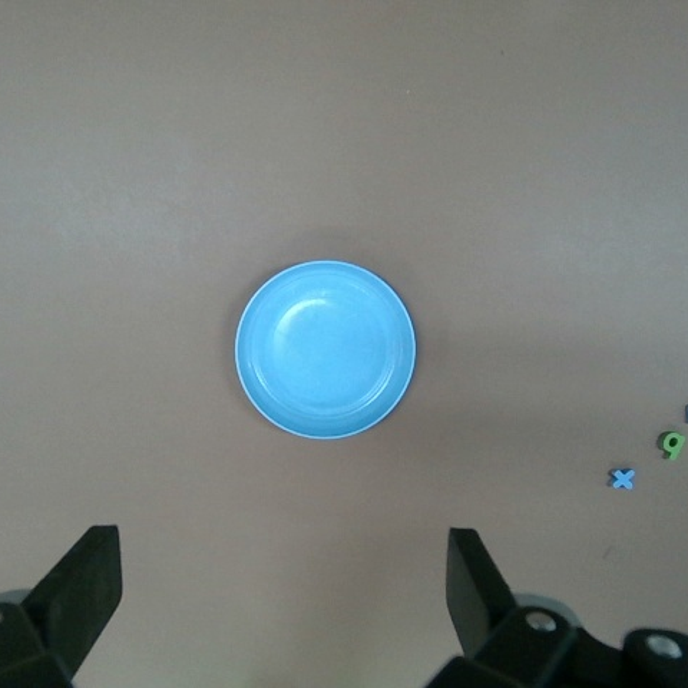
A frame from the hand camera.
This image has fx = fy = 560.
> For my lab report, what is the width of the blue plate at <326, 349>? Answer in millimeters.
~200 millimeters
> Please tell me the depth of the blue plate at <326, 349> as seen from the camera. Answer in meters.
~0.635 meters
